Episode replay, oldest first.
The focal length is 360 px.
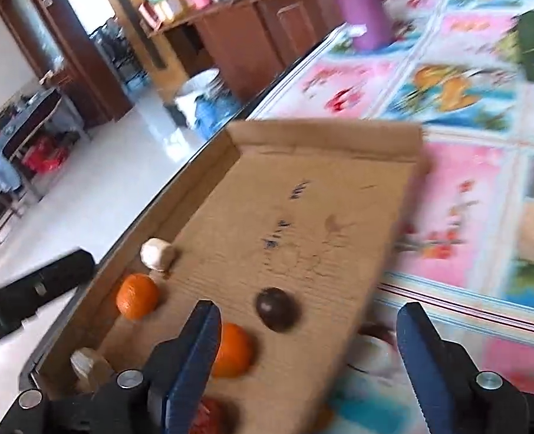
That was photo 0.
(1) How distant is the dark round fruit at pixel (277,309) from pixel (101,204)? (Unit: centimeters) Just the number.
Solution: 236.2
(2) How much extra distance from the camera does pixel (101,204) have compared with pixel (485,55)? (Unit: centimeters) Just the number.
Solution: 194.3
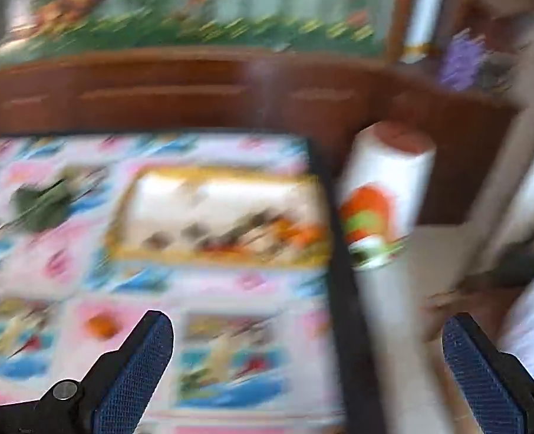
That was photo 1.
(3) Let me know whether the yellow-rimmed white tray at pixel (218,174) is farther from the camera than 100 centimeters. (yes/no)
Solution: No.
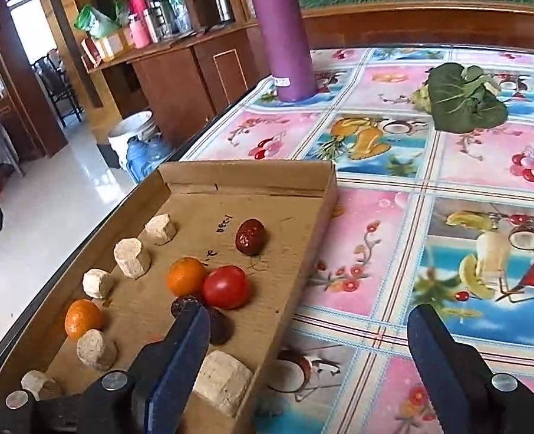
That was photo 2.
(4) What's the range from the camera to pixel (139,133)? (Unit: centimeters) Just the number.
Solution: 177.9
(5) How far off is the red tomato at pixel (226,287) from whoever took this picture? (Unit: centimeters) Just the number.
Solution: 24.1
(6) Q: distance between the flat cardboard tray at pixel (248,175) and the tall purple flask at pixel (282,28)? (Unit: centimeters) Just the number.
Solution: 24.4
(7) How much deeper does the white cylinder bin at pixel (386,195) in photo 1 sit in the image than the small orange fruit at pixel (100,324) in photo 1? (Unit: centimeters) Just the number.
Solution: 79.6
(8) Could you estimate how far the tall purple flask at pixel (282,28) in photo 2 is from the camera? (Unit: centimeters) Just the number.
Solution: 44.8
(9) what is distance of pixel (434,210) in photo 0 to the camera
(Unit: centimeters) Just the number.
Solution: 22.9
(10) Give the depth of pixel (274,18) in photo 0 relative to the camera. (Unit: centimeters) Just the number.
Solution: 134.7
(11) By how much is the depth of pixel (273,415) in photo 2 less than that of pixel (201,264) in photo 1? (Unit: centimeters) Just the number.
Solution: 26.5
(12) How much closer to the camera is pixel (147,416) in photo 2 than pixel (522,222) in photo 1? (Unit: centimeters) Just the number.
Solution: 103.2
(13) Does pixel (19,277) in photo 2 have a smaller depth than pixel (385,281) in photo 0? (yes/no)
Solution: No.
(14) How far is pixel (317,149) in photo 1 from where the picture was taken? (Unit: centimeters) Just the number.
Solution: 69.4
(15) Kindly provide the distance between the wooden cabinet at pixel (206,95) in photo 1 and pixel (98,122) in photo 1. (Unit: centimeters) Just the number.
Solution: 48.3
